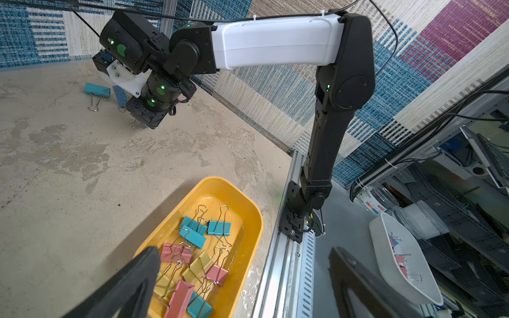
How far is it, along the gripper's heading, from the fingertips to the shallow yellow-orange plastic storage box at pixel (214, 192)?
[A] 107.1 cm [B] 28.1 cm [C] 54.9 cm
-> B
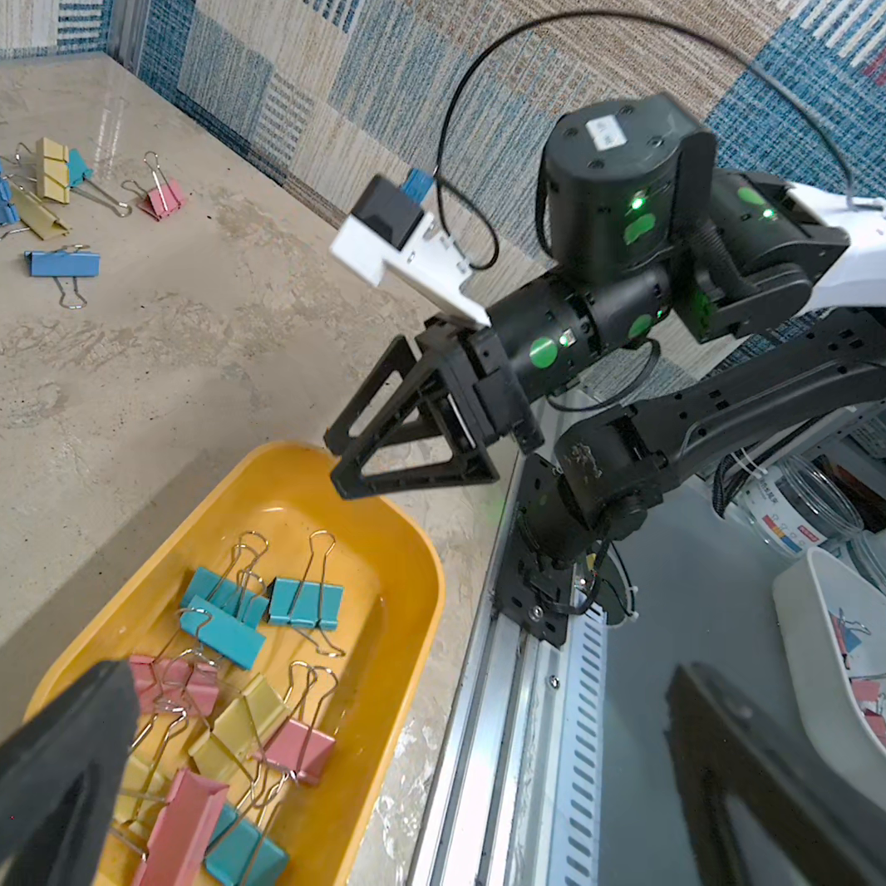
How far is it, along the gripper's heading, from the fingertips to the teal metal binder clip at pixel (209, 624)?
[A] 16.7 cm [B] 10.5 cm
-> A
